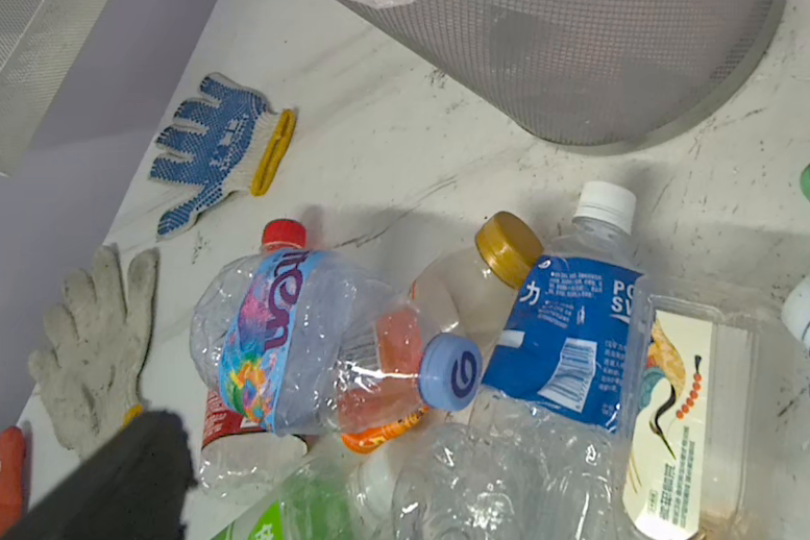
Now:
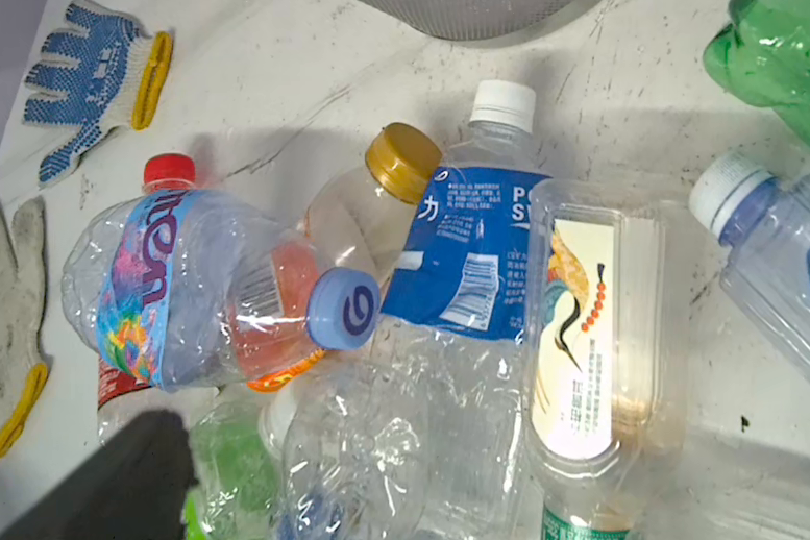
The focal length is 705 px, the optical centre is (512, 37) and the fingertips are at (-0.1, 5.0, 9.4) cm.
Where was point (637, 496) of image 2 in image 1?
out of view
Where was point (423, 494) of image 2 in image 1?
out of view
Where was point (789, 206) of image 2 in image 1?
out of view
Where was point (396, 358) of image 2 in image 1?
[494, 427]
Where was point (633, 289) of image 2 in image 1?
[723, 394]
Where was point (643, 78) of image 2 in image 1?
[738, 196]
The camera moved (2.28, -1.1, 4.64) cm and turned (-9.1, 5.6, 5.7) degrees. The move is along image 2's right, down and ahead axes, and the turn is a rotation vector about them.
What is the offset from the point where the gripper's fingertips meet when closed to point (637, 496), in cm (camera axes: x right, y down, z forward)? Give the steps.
Match in image 1: out of view, so can't triangulate
Estimated depth ≈ 26.2 cm
Right of the camera ≈ 4.7 cm
Down from the camera ≈ 16.0 cm
Offset = (right, down, depth) - fingertips = (4.7, 16.0, 26.2) - (-0.1, 5.0, 9.4) = (4.8, 11.0, 16.8) cm
Between the fingers? no
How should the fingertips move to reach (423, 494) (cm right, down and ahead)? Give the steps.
Match in image 1: out of view, so can't triangulate
Estimated depth ≈ 27.3 cm
Right of the camera ≈ -3.4 cm
Down from the camera ≈ 16.6 cm
Offset = (right, down, depth) - fingertips = (-3.4, 16.6, 27.3) - (-0.1, 5.0, 9.4) = (-3.3, 11.6, 17.9) cm
Between the fingers? no
